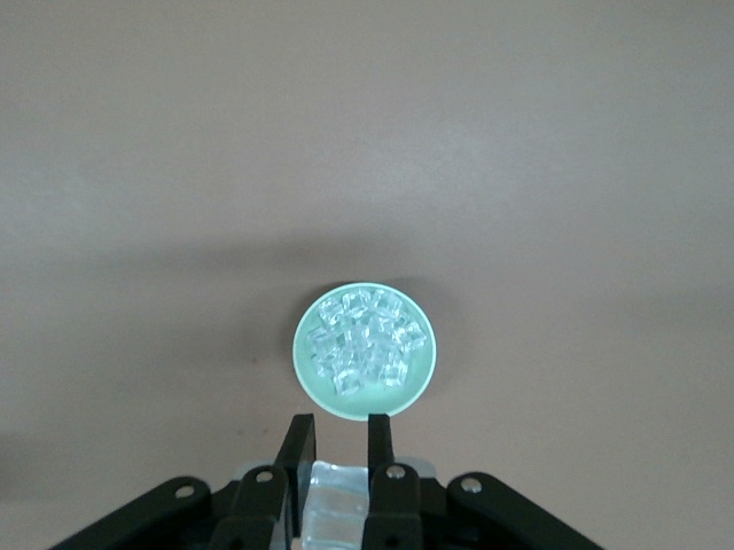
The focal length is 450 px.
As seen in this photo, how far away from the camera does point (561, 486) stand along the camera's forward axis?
1.594 ft

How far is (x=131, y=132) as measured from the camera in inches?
16.84

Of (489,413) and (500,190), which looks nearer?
(500,190)

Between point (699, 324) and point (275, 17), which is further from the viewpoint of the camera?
point (699, 324)

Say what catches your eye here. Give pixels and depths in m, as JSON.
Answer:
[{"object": "ice cube", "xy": [335, 500], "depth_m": 0.153}]

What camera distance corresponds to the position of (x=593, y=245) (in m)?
0.444

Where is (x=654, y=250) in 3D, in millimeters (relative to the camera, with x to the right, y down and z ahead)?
(288, -27, 445)

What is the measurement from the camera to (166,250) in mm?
446

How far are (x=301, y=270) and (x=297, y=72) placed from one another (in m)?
0.190

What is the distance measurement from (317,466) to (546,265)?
14.07 inches

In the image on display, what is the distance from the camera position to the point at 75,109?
0.424 metres

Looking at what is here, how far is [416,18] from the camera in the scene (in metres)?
0.411

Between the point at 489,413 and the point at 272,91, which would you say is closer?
the point at 272,91

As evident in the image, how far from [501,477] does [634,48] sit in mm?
454

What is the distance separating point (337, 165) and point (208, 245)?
15.3cm

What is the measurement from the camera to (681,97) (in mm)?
422

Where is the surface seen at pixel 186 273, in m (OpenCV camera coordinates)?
(-0.186, -0.004, 0.450)

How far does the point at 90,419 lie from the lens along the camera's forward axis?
475 mm
